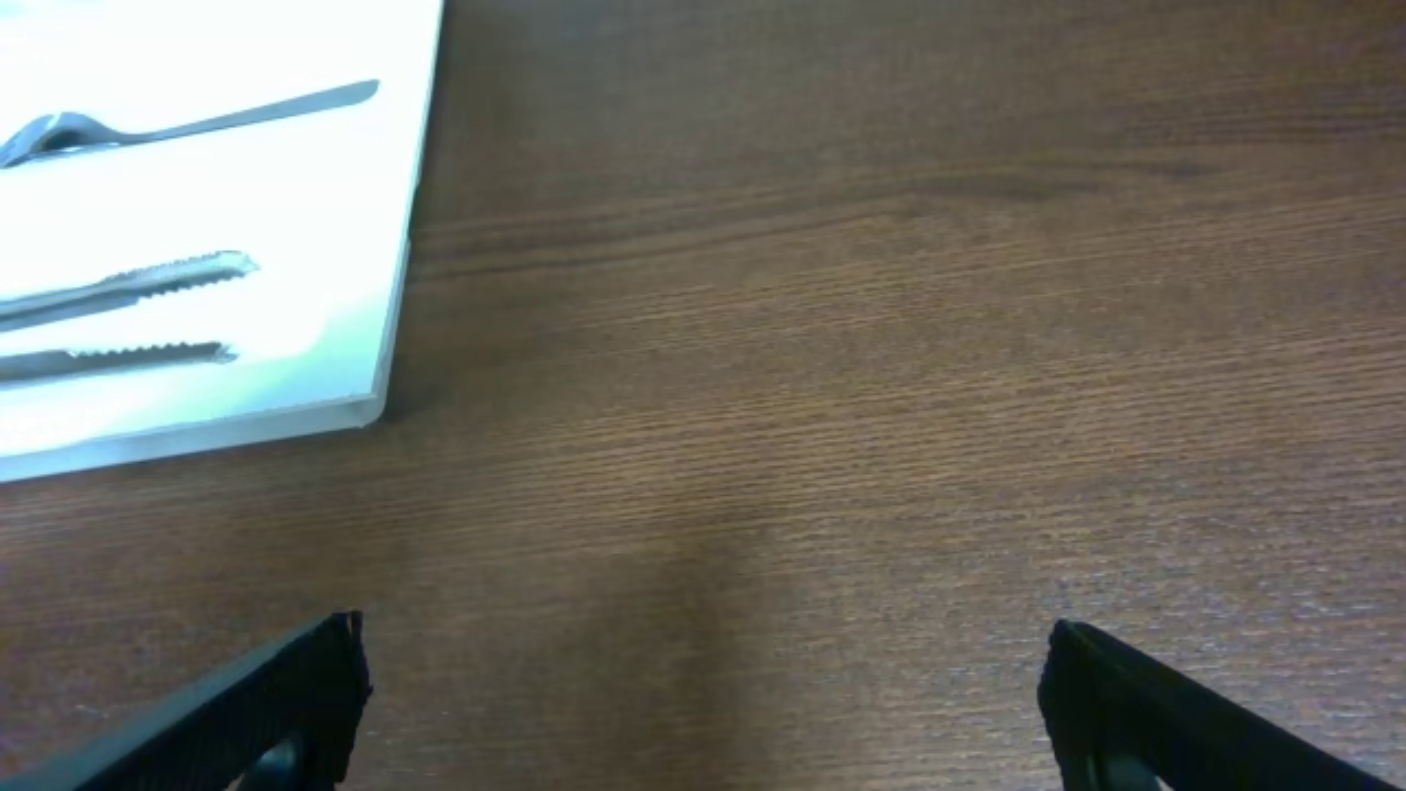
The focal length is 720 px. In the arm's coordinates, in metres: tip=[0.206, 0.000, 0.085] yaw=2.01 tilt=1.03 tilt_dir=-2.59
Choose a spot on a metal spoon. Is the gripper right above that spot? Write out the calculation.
Metal spoon: pixel (67, 132)
Spot straight below the gripper: (775, 755)
Error right in the image ~ -0.331 m
Error up in the image ~ 0.276 m
Image right, in the arm's axes = (cos(yaw), sin(yaw)) = (cos(2.01), sin(2.01)) = (-0.425, 0.905)
Image up, in the arm's axes = (-sin(yaw), cos(yaw)) = (-0.905, -0.425)
Move = error right * image right + error up * image up = -0.331 * (-0.425, 0.905) + 0.276 * (-0.905, -0.425) = (-0.109, -0.417) m
Target = tip + move = (0.206, 0.000) + (-0.109, -0.417) = (0.097, -0.417) m
Length of the move = sqrt((-0.109)**2 + (-0.417)**2) = 0.431 m
Lined up (within 0.02 m)? 0.431 >= 0.02, so no
